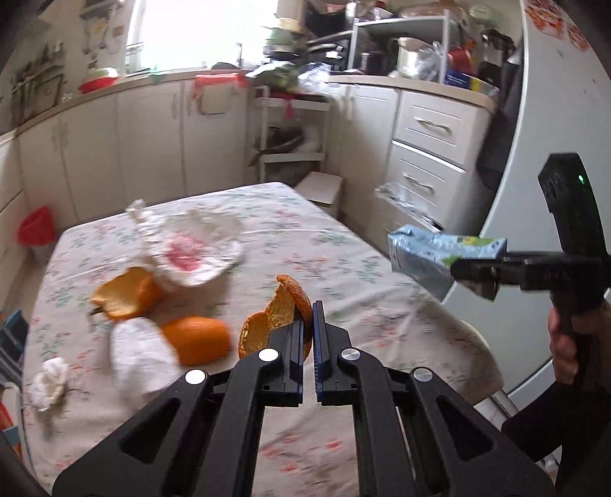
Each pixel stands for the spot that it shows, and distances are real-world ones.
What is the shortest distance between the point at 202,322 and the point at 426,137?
2.785 feet

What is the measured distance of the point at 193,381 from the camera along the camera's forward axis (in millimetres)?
61

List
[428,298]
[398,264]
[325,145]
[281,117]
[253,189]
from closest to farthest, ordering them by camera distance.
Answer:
[398,264]
[428,298]
[253,189]
[281,117]
[325,145]

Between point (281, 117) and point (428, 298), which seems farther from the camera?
point (281, 117)

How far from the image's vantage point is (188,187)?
46.38 inches

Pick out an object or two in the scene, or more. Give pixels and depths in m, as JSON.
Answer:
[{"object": "crumpled wrapper", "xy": [190, 248], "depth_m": 0.265}, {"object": "large peel", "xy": [124, 292], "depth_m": 0.183}, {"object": "worktop", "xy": [343, 245], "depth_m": 0.332}]

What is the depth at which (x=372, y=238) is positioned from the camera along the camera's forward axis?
1.005 metres

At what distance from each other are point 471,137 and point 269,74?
2.842ft

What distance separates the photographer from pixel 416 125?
0.697 meters

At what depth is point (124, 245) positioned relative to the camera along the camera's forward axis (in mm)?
276

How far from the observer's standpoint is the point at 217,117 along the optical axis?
1.034m

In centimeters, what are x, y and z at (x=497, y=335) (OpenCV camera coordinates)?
(53.5, 23.9, 45.0)

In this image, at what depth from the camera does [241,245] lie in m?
0.311

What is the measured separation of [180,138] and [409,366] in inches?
51.08

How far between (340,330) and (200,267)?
0.656ft

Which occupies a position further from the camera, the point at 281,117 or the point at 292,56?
the point at 292,56

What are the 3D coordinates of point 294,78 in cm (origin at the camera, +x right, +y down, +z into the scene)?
(-4.6, -80.0, 89.2)

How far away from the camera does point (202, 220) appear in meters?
0.298
